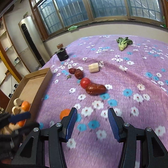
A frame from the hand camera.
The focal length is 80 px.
nearer of the spot at 70,132 and the green leafy vegetable near 123,43 = the spot at 70,132
more distant of the spot at 65,85 / the spot at 34,48 = the spot at 34,48
depth to the spot at 122,80 = 8 inches
